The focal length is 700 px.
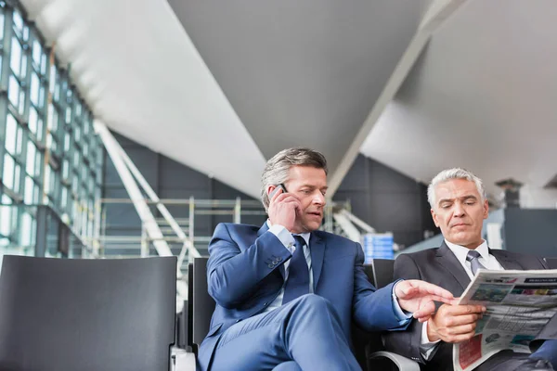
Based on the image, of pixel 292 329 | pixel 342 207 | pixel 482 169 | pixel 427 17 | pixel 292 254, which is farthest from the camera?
pixel 342 207

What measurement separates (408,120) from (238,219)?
18.3 ft

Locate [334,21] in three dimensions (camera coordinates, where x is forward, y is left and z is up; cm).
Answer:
(931, -75, 219)

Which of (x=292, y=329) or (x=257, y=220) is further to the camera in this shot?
(x=257, y=220)

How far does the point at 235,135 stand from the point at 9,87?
420 cm

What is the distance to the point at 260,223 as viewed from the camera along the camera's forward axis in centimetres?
2170

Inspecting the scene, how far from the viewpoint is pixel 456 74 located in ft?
42.9

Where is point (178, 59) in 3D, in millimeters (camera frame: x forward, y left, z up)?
(11391, 1631, 2056)

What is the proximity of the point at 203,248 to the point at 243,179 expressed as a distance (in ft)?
9.81

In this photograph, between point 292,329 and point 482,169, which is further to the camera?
point 482,169

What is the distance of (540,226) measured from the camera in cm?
944

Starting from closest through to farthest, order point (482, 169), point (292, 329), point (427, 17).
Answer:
point (292, 329)
point (427, 17)
point (482, 169)

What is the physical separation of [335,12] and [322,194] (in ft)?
22.5

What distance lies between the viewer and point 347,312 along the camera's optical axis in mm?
2559

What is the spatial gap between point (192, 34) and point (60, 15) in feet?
16.8

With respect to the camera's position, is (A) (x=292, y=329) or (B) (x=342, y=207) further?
(B) (x=342, y=207)

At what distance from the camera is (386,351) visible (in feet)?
8.13

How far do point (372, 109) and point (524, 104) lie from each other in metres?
2.75

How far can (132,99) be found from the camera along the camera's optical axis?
16781 millimetres

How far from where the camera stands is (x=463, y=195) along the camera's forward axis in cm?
294

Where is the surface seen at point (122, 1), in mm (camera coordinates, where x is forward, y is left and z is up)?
(11047, 2479, 2921)

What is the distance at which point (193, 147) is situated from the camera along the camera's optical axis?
18.1 metres

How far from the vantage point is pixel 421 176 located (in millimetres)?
22047
